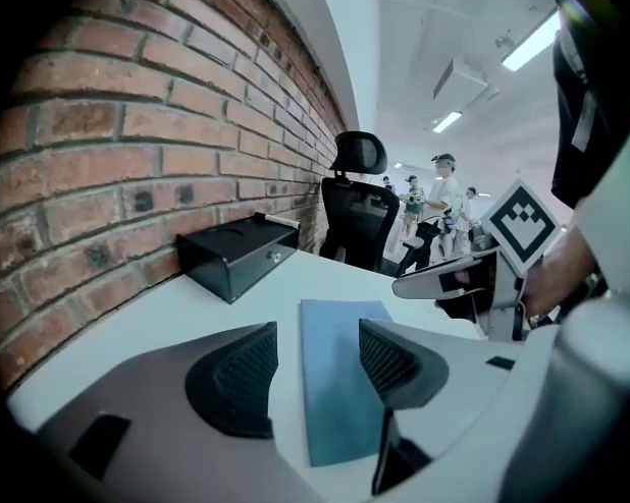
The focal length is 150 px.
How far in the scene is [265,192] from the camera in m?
0.450

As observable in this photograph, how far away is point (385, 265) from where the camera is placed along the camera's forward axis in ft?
3.369

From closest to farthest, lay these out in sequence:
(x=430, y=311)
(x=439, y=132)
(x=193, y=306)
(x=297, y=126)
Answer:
(x=193, y=306) → (x=430, y=311) → (x=297, y=126) → (x=439, y=132)

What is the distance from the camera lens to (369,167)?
22.85 inches

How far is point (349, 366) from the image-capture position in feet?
0.530

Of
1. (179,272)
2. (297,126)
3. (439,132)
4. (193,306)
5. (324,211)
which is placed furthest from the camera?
(439,132)

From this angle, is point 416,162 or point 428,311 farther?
point 416,162

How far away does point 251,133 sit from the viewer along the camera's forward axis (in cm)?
31.1

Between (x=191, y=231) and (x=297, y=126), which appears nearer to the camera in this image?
(x=191, y=231)

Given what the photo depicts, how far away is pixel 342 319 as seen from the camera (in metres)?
0.232

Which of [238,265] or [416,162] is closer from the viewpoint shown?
[238,265]

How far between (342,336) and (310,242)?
875 millimetres

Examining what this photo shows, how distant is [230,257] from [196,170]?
0.605 ft

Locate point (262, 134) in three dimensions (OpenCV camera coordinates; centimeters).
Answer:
(-14.4, -31.6, 34.6)

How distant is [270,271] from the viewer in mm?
314

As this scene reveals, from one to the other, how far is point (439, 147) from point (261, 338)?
4.760 m

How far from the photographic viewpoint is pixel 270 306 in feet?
0.765

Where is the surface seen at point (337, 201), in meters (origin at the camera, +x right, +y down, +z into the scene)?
(0.122, -0.271, 0.794)

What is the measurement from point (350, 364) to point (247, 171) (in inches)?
17.56

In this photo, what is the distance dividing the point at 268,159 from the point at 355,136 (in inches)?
16.34

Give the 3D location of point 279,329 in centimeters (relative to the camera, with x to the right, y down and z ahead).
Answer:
(-4.9, 10.8, 19.8)

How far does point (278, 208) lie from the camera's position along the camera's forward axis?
55.1 cm

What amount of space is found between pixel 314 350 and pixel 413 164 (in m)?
4.613
